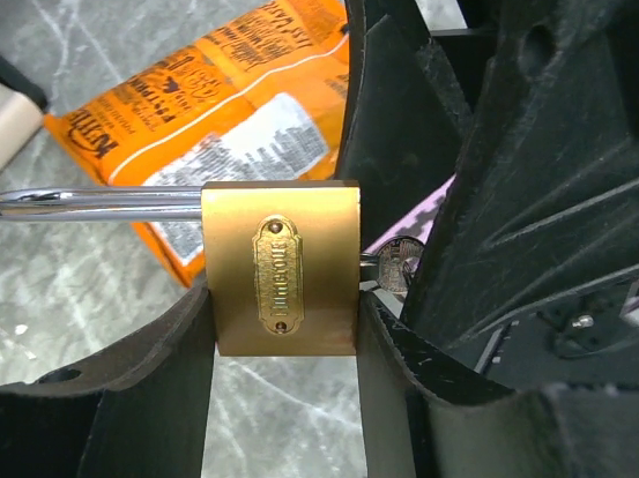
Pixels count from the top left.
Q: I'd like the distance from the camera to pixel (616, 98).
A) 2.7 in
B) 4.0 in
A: B)
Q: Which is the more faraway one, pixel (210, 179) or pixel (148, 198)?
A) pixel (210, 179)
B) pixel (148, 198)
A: A)
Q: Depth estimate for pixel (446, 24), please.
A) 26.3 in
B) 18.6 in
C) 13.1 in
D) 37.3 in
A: B)
